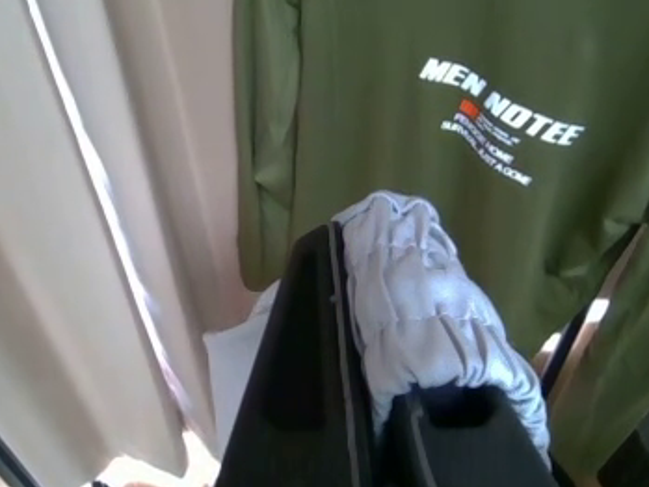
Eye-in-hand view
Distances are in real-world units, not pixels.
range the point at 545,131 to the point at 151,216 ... 43 cm
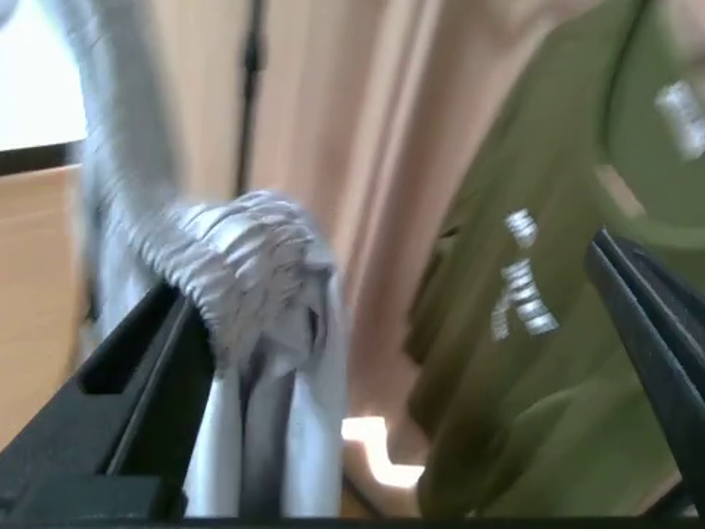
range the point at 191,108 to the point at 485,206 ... 79 cm
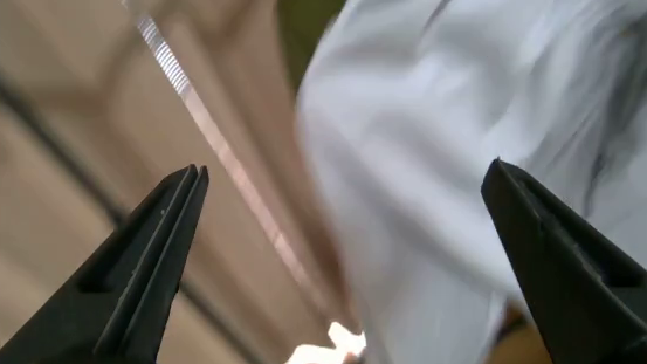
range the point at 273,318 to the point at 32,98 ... 77 cm
